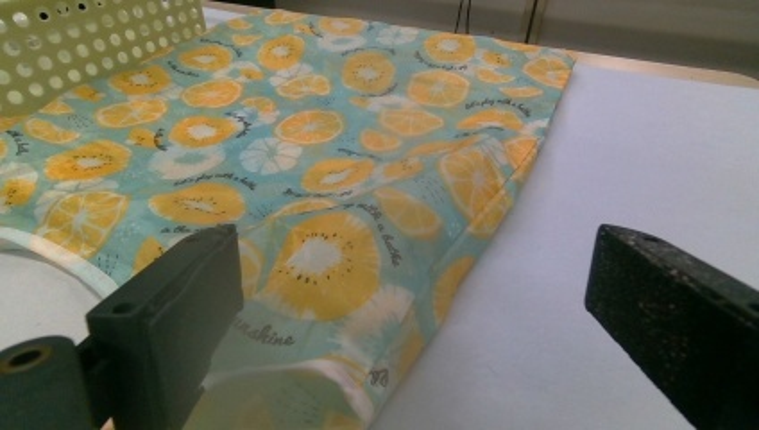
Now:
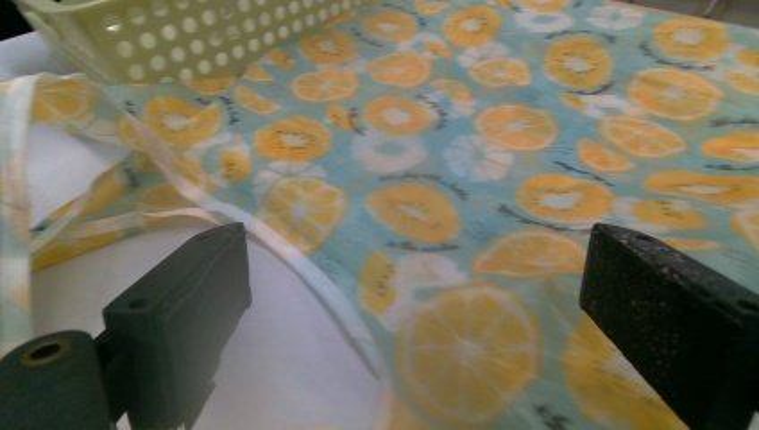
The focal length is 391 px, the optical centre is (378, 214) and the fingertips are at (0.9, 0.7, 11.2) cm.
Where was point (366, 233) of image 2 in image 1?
[143, 226]
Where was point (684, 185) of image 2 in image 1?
[433, 150]
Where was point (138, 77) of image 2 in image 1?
out of view
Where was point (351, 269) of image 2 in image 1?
[126, 260]
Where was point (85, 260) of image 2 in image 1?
out of view
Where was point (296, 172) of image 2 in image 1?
[84, 188]
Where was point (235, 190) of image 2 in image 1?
[15, 214]
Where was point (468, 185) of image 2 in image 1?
[259, 177]
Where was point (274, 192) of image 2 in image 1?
[57, 208]
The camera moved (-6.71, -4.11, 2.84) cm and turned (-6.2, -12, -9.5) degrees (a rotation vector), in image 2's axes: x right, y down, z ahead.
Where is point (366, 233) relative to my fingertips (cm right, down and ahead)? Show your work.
Match in image 1: (143, 226)
Lens distortion: small
Corrected for the turn = (143, 226) rotated by (6.2, 12, 9.5) degrees = (246, 155)
Disparity in x = 246 - 366 = -120 px
Pixels from centre = 246 - 378 = -132 px
Depth = (focal length * move right - pixels from centre * move ahead) / disparity = (391 * (-6.71) - (-132) * 2.84) / (-120) = (-2623.61 - (-374.88)) / (-120) = -2248.73 / (-120) = 18.7 cm
Right of the camera = (x - centre x) * depth / focal length = (366 - 378) * 18.7 / 391 = -0.6 cm
Down from the camera = (y - centre y) * depth / focal length = (233 - 214) * 18.7 / 391 = 0.9 cm
Offset = (right, down, depth) - fingertips = (-0.6, 0.9, 18.7) - (0.9, 0.7, 11.2) = (-1.5, 0.2, 7.5) cm
Is that point where the fingertips would close? no
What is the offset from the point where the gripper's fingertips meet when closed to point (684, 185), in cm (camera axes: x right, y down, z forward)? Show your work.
Match in image 1: (433, 150)
Lens distortion: small
Corrected for the turn = (433, 150) rotated by (6.2, 12, 9.5) degrees = (537, 119)
Disparity in x = 537 - 684 = -147 px
Pixels from centre = 537 - 378 = 159 px
Depth = (focal length * move right - pixels from centre * move ahead) / disparity = (391 * (-6.71) - 159 * 2.84) / (-147) = (-2623.61 - 451.56) / (-147) = -3075.17 / (-147) = 20.9 cm
Right of the camera ~ 16.6 cm
Down from the camera ~ -1.6 cm
Offset = (right, down, depth) - fingertips = (16.6, -1.6, 20.9) - (0.9, 0.7, 11.2) = (15.7, -2.3, 9.7) cm
Is that point where the fingertips would close? no
